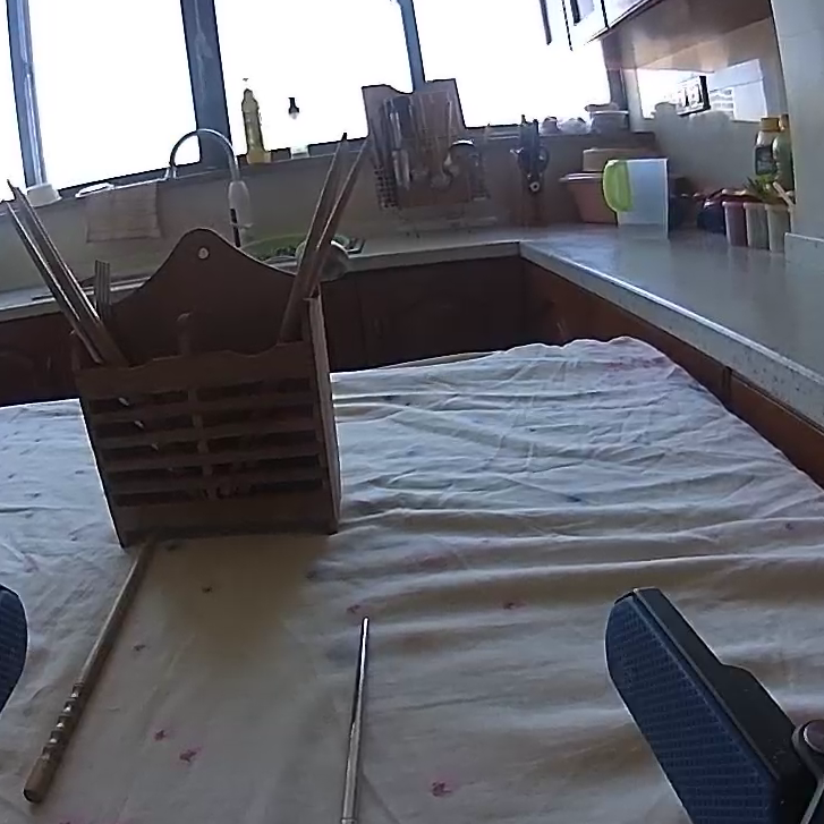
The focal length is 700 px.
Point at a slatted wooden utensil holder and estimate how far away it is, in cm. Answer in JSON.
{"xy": [212, 434], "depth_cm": 39.9}
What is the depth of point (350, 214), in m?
1.895
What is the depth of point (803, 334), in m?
0.476
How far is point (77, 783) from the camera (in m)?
0.224
